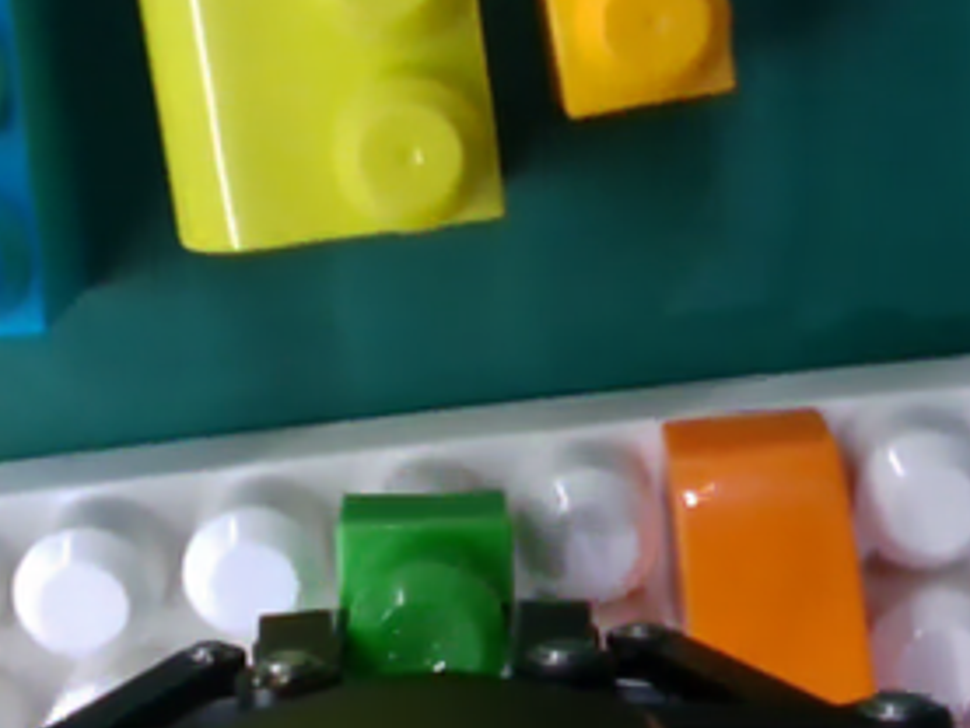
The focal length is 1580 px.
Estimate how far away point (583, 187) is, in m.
0.327
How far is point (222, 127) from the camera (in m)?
0.287
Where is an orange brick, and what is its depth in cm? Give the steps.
Pixel: (754, 467)
Edges: (680, 571), (854, 551)
Apparent size = sqrt((854 - 680)^2 + (571 - 551)^2) = 175 px
Real size: about 3.2 cm
Depth = focal length * real size / apparent size = 1580 * 3.2 / 175 = 28.9 cm
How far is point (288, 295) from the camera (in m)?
0.331
